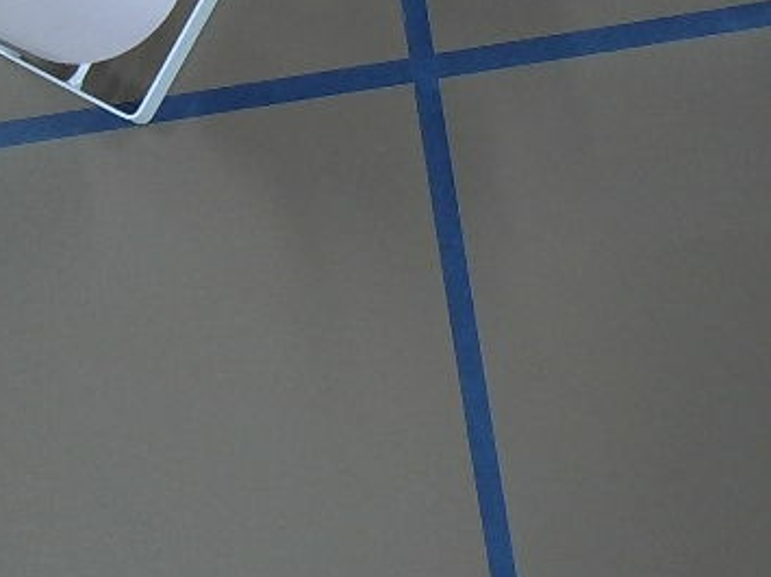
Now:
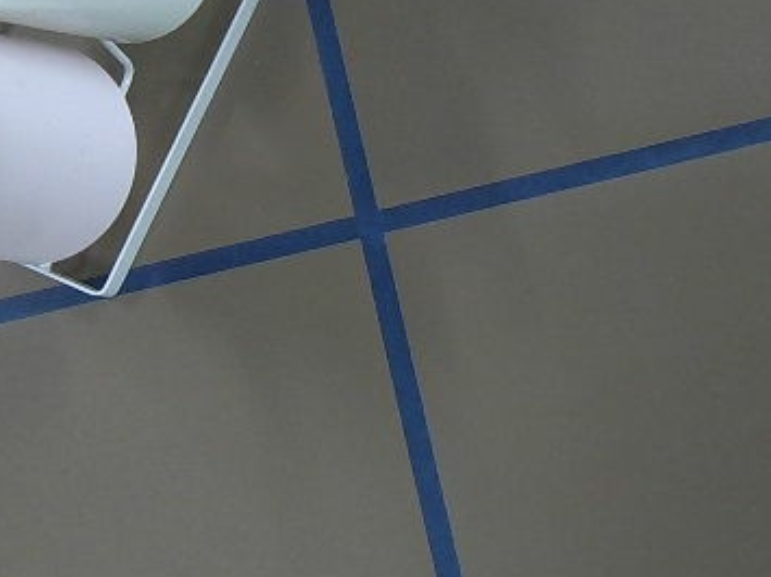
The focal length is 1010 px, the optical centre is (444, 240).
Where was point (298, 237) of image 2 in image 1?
[347, 76]
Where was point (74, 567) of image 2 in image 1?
[89, 404]
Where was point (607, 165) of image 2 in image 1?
[682, 25]
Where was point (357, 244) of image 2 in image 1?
[409, 88]
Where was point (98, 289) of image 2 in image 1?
[131, 113]
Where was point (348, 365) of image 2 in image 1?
[391, 216]
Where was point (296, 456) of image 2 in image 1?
[330, 307]
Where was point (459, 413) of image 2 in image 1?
[504, 274]
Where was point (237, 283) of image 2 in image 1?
[279, 120]
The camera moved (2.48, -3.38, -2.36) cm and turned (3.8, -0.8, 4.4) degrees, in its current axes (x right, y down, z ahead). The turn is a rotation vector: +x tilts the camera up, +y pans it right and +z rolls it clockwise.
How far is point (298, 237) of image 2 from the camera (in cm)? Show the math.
Match in image 1: (347, 76)
Lens distortion: small
With the camera's turn undone = (347, 76) rotated by (-3.8, 0.8, -4.4) degrees = (352, 152)
Disparity in y = 152 - 237 = -85 px
Pixels from centre = 152 - 240 = -88 px
Depth = (focal length × move down - pixels from centre × move ahead) / disparity = (1010 × (-3.38) - (-88) × (-2.36)) / (-85) = (-3413.8 - 207.68) / (-85) = -3621.48 / (-85) = 42.6 cm
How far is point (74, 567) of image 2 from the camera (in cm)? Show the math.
Match in image 1: (89, 404)
Lens distortion: small
With the camera's turn undone = (89, 404) rotated by (-3.8, 0.8, -4.4) degrees = (116, 499)
Disparity in y = 499 - 567 = -68 px
Pixels from centre = 499 - 240 = 259 px
Depth = (focal length × move down - pixels from centre × move ahead) / disparity = (1010 × (-3.38) - 259 × (-2.36)) / (-68) = (-3413.8 - (-611.24)) / (-68) = -2802.56 / (-68) = 41.2 cm
